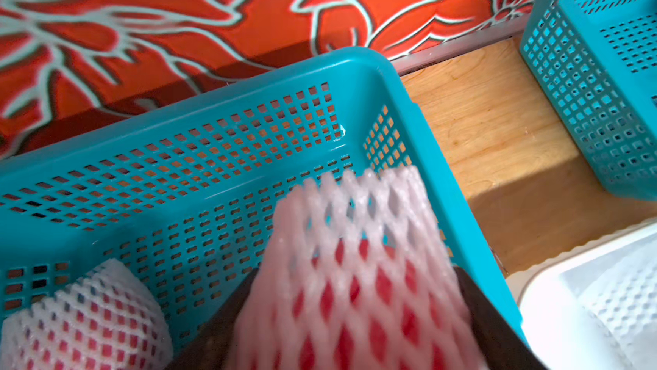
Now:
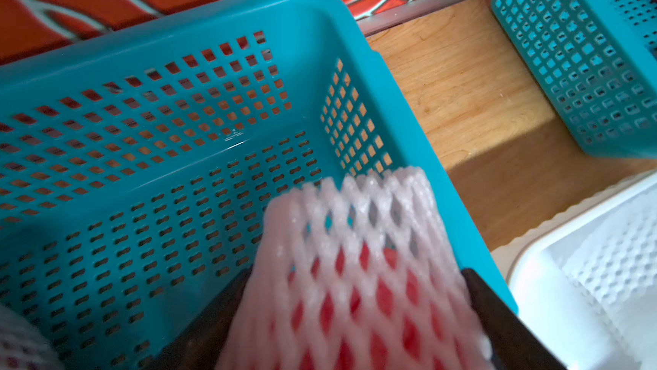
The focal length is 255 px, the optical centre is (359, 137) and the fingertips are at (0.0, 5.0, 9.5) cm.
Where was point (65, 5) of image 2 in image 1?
[188, 57]
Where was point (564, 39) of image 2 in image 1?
[585, 87]
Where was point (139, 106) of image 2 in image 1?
[228, 136]
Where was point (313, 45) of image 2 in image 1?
[364, 91]
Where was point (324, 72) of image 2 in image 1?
[370, 112]
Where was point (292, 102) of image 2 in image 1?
[341, 131]
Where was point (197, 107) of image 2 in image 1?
[272, 135]
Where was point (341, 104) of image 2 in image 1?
[383, 138]
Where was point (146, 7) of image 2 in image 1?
[239, 56]
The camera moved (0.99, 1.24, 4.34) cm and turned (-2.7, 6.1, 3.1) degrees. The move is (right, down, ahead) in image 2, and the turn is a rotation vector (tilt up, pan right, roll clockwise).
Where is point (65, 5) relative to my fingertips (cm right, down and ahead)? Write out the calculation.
In image 1: (188, 57)
Lens distortion: small
Corrected for the turn = (188, 57) rotated by (2.7, -6.1, -3.1) degrees = (137, 47)
Shift in x = 137 − 65 = 72 px
Pixels from centre = 137 − 359 = -222 px
Depth = (focal length × move right − pixels from centre × move ahead) ÷ shift = (255 × 0.99 − (-222) × 4.34) ÷ 72 = (252.45 − (-963.48)) ÷ 72 = 1215.93 ÷ 72 = 16.9 cm
Right of the camera ≈ -19.6 cm
Down from the camera ≈ -8.2 cm
Offset = (right, down, depth) − fingertips = (-19.6, -8.2, 16.9) − (0.0, 5.0, 9.5) = (-19.6, -13.2, 7.4) cm
Is that point where the fingertips would close? no
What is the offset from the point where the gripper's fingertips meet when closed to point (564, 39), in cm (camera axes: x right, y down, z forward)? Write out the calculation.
In image 1: (585, 87)
Lens distortion: small
Corrected for the turn = (585, 87) rotated by (2.7, -6.1, -3.1) degrees = (540, 68)
Shift in y = 68 − 39 = 29 px
Pixels from centre = 68 − 137 = -69 px
Depth = (focal length × move down − pixels from centre × move ahead) ÷ shift = (255 × 1.24 − (-69) × 4.34) ÷ 29 = (316.2 − (-299.46)) ÷ 29 = 615.66 ÷ 29 = 21.2 cm
Right of the camera ≈ 17.1 cm
Down from the camera ≈ -7.6 cm
Offset = (right, down, depth) − fingertips = (17.1, -7.6, 21.2) − (0.0, 5.0, 9.5) = (17.1, -12.6, 11.7) cm
Is that point where the fingertips would close? no
